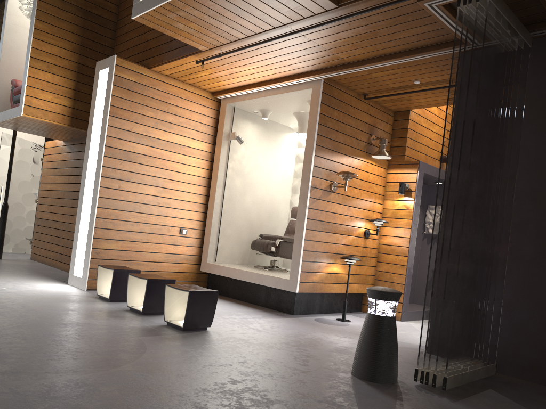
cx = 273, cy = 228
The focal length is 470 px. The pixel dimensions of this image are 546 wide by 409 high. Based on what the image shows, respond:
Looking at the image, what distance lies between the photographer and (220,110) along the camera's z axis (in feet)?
24.0

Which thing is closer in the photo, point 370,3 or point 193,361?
point 193,361

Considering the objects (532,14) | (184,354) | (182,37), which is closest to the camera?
(184,354)

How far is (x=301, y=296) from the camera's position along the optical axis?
6197 millimetres

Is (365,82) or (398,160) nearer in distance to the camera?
(365,82)

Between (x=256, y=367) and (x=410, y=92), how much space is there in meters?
4.10

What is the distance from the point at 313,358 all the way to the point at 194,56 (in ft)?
12.8

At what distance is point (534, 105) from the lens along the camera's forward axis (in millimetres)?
4268

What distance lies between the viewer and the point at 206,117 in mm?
7203

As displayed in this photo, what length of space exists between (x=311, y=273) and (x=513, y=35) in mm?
3412

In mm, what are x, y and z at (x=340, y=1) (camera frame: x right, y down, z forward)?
(598, -1996, 4152)

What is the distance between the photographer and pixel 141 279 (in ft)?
17.3

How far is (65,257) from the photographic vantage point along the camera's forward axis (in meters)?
7.83

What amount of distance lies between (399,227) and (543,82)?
9.86 feet

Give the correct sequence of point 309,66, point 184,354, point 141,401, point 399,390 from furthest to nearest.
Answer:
point 309,66
point 184,354
point 399,390
point 141,401

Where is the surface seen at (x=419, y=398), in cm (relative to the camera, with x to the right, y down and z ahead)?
(101, 117, 323)

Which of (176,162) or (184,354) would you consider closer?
(184,354)

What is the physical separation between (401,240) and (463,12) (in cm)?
369

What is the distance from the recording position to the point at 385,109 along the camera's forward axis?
6.95 meters

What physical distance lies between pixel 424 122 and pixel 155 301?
485 cm

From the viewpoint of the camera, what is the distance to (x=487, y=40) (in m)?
3.48

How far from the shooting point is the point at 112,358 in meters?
3.30

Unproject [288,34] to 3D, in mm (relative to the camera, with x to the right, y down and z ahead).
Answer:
(151, -1928, 4695)
